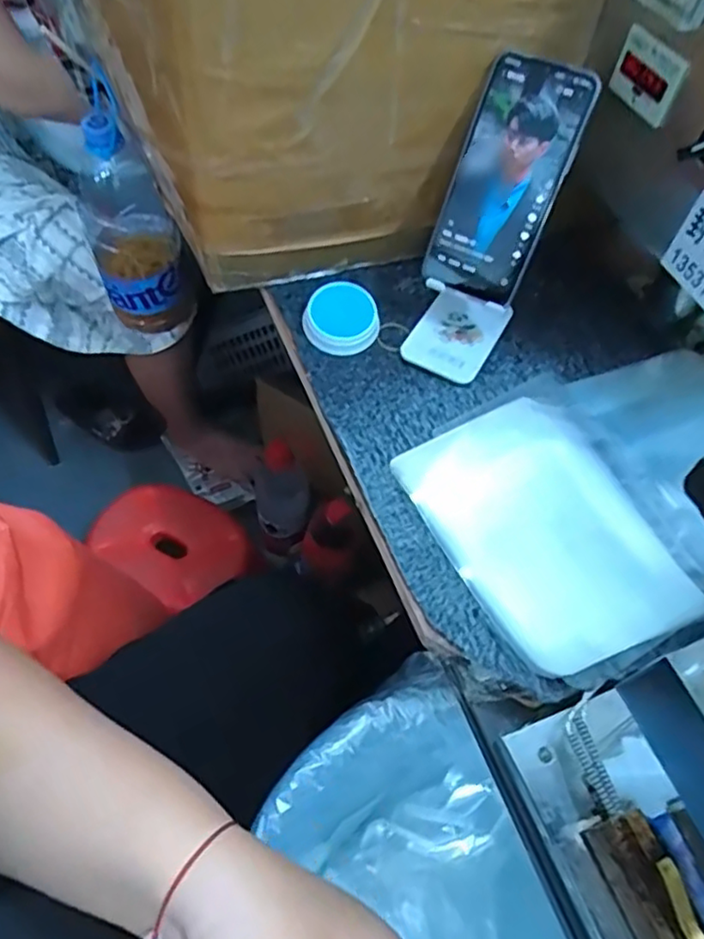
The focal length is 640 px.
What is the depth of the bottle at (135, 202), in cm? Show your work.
Edges: (91, 68), (176, 327)
True size parallel to the image plane ≈ 31.3 cm
Apparent size = √((176 - 91)² + (327 - 68)²) = 273 px
Depth = focal length × true size / apparent size = 640 × 31.3 / 273 = 73.4 cm
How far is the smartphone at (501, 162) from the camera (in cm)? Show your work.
Edges: (554, 61), (467, 293)
True size parallel to the image plane ≈ 18.4 cm
Apparent size = √((554 - 467)² + (293 - 61)²) = 248 px
Depth = focal length × true size / apparent size = 640 × 18.4 / 248 = 47.5 cm
